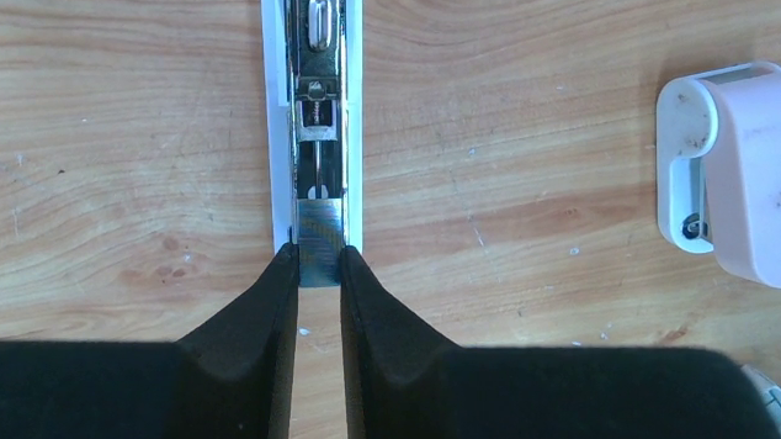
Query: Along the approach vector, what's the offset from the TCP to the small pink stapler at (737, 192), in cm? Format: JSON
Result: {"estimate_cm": 1.9}
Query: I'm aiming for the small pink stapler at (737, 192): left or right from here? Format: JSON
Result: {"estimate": "right"}
